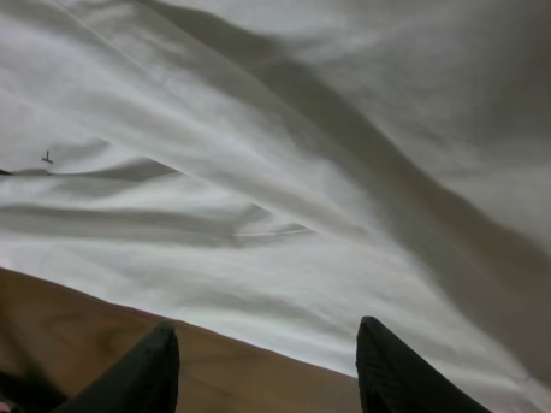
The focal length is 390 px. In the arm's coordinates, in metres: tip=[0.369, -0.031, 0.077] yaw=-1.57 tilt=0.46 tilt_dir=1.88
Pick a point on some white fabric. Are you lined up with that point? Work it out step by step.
White fabric: at (338, 155)
Where the gripper would land: (358, 186)
Offset right in the image ≈ -0.010 m
Offset up in the image ≈ 0.012 m
Image right, in the arm's axes = (cos(yaw), sin(yaw)) = (cos(-1.57), sin(-1.57)) = (0.001, -1.000)
Image up, in the arm's axes = (-sin(yaw), cos(yaw)) = (1.000, 0.001)
Move = offset right × image right + offset up × image up = -0.010 × (0.001, -1.000) + 0.012 × (1.000, 0.001) = (0.012, 0.010) m
Target = tip + move = (0.369, -0.031) + (0.012, 0.010) = (0.381, -0.021) m
Distance to move = √(0.012² + 0.010²) = 0.016 m
Lined up (within 0.02 m)? 0.016 < 0.02, so yes
